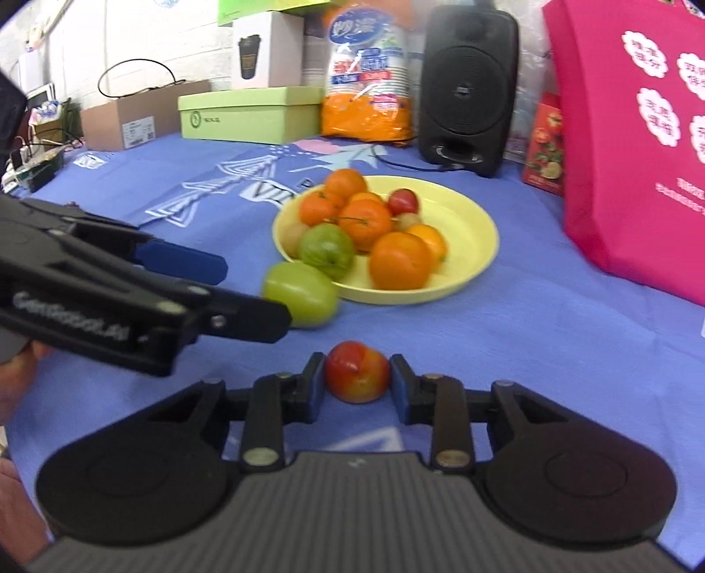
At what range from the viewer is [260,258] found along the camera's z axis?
241 millimetres

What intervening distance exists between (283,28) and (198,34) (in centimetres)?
35.3

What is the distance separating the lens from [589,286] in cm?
22.5

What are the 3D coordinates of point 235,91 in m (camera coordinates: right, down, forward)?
(-0.195, -0.313, 0.441)

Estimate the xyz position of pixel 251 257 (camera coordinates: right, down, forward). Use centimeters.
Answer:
(-8.0, -2.0, 24.2)

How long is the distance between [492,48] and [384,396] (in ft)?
1.290

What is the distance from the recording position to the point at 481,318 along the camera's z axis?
20.0 centimetres

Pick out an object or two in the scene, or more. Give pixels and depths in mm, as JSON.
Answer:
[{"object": "green box", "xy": [251, 112], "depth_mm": 451}, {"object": "plate", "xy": [475, 229], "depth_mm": 269}, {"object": "blue cloth", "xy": [551, 317], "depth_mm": 201}, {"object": "red fruit", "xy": [357, 372], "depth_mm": 122}]

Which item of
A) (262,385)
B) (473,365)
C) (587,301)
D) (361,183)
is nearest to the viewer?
(262,385)

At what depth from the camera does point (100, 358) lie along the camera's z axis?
65 mm

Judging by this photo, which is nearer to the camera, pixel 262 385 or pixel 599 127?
pixel 262 385

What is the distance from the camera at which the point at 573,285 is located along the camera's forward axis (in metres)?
0.226

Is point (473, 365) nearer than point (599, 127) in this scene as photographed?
Yes

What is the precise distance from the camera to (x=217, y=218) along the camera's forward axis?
28.0 cm

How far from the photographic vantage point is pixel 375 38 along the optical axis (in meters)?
0.393

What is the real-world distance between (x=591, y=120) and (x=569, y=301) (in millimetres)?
173

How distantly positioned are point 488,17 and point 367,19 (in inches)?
7.69

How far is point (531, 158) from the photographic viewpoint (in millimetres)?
353
